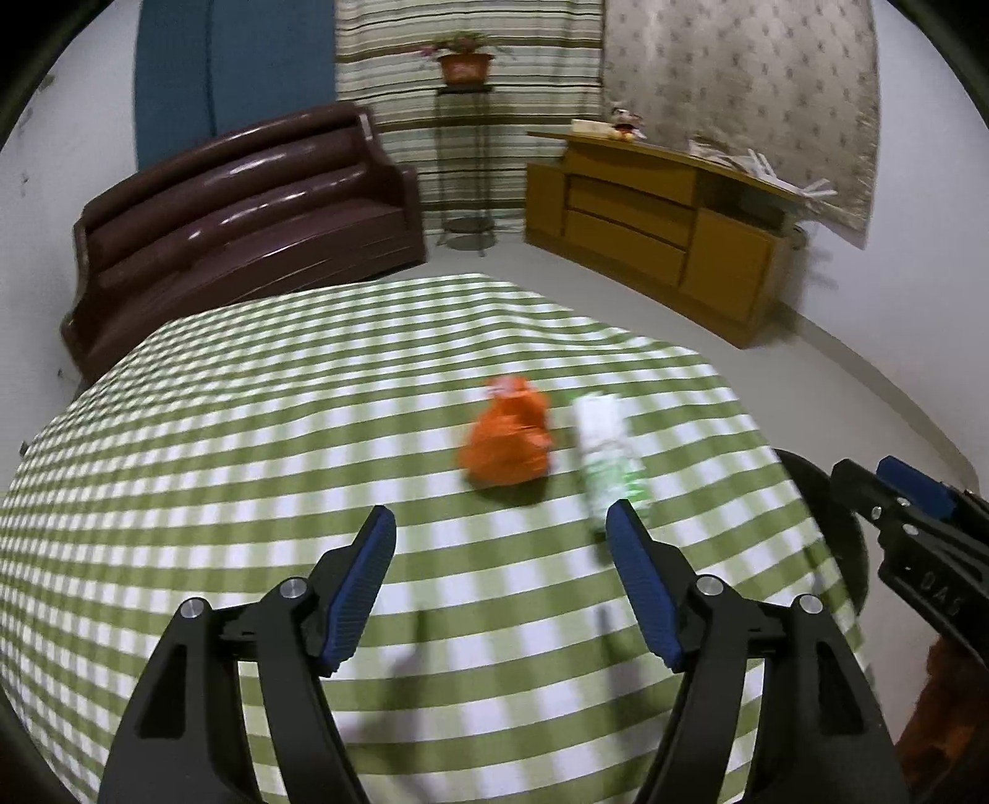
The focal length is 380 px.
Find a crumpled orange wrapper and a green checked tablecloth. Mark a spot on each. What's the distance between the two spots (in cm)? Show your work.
Crumpled orange wrapper: at (510, 443), depth ≈ 16.5 cm
Green checked tablecloth: at (248, 433), depth ≈ 21.2 cm
Difference across the image ≈ 17.2 cm
Depth difference = 21.2 − 16.5 = 4.7 cm
Total distance = √(difference across the image² + depth difference²) = √(17.2² + 4.7²) = 17.8 cm
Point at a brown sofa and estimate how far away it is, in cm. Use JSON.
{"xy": [248, 205], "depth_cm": 137.2}
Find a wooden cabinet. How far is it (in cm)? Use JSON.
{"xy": [668, 217], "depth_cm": 124.9}
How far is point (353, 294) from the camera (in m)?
0.38
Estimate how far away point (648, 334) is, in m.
1.33
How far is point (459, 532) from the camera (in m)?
0.17
